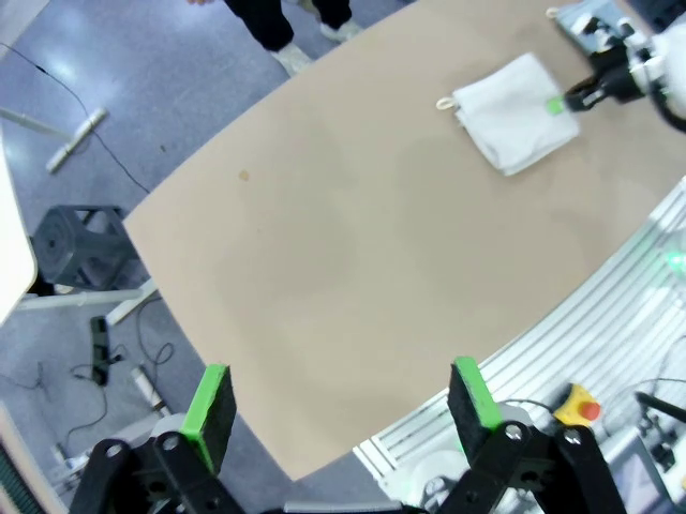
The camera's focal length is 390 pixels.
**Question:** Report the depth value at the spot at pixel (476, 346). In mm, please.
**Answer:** Approximately 602 millimeters.

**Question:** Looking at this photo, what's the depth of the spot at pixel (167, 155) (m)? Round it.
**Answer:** Estimated at 1.66 meters.

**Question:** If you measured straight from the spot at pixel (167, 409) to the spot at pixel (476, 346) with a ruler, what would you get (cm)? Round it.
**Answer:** ~155 centimeters

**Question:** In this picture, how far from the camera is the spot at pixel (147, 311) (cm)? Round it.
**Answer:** Looks like 165 centimeters.

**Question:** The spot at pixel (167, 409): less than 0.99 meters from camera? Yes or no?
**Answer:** no

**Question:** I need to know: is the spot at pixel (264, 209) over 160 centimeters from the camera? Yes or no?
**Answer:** no

